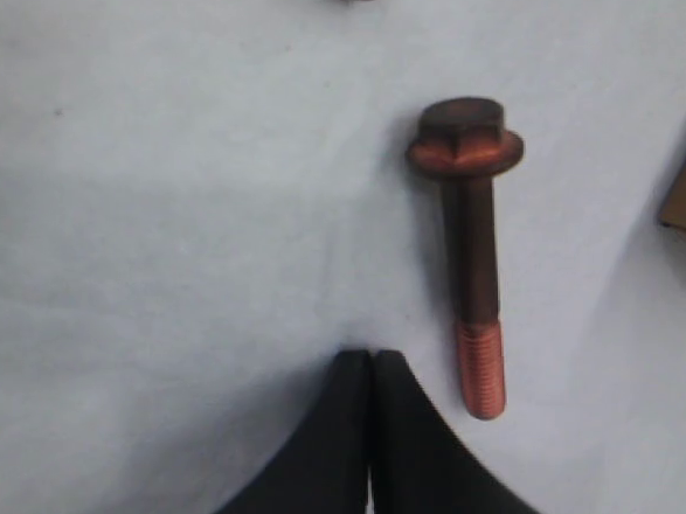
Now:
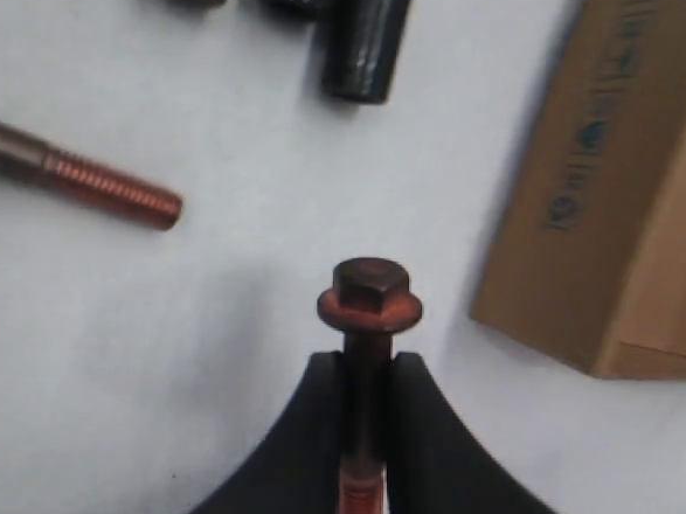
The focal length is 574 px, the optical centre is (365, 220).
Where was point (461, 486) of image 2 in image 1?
on the gripper
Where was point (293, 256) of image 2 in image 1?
[539, 79]
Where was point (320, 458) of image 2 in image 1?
on the gripper
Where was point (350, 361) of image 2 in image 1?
on the gripper
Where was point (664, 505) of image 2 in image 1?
out of view
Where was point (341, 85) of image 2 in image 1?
out of view
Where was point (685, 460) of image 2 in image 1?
out of view
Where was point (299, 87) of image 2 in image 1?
out of view
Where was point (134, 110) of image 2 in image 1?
out of view
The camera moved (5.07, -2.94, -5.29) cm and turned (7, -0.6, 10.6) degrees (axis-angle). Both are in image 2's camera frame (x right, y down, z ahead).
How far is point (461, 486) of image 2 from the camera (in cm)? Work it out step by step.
Match in image 1: it moves with the camera, so can't triangulate
Depth by eye ≈ 6.9 cm
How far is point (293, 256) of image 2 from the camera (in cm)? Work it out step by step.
Match in image 1: (539, 79)
Lens distortion: small
Corrected for the turn = (539, 79) rotated by (-7, 0.6, -10.6) degrees = (519, 122)
Shift in x = 519 - 293 = 226 px
Pixels from centre = 519 - 365 = 154 px
Depth = (focal length * move right - pixels from centre * move ahead) / shift = (574 * 5.07 - 154 * (-5.29)) / 226 = (2910.18 - (-814.66)) / 226 = 3724.84 / 226 = 16.5 cm
